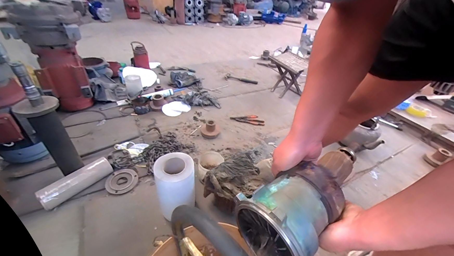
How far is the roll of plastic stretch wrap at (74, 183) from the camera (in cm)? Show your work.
Edge pixels: (39, 202), (110, 164)
Actual size parallel to the image plane ≈ 35.2 cm
Size in the image = √((110 − 39)² + (202 − 164)²) = 81 px
Focal length ≈ 200 px
Distance from the camera = focal length × actual size / size in the image = 200 × 35.2 / 81 = 86.9 cm
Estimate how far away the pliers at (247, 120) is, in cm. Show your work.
Edge pixels: (229, 117), (264, 123)
Actual size parallel to the image plane ≈ 25.0 cm
Size in the image = √((264 − 229)² + (123 − 117)²) = 36 px
Distance from the camera = focal length × actual size / size in the image = 200 × 25.0 / 36 = 138.9 cm
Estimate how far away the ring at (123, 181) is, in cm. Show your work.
Edge pixels: (105, 181), (138, 181)
Actual size parallel to the image plane ≈ 15.2 cm
Size in the image = 138 − 105 = 33 px
Distance from the camera = focal length × actual size / size in the image = 200 × 15.2 / 33 = 92.1 cm
